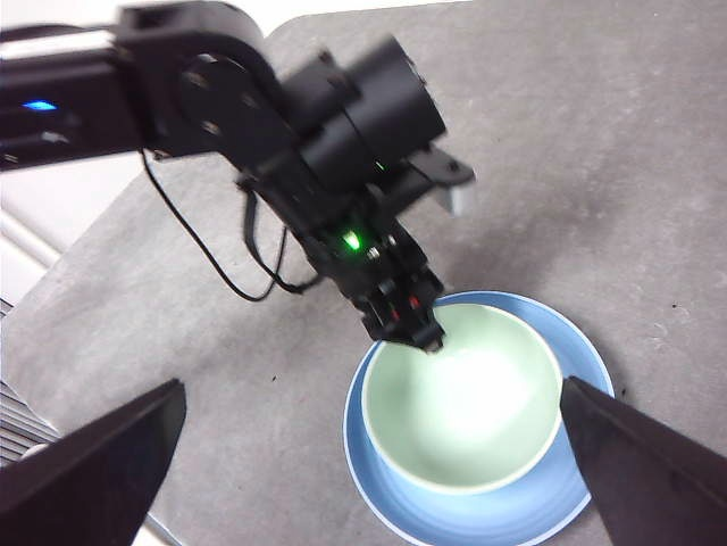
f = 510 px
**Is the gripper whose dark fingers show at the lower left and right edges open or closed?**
Open

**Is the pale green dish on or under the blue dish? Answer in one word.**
On

**depth of the spot at pixel <378, 469>
Answer in m. Roughly is fine. Tell me briefly.**
0.39 m.

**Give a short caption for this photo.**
Robot arm over stacked dishes

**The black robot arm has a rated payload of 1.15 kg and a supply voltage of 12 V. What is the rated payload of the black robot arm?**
1.15 kg

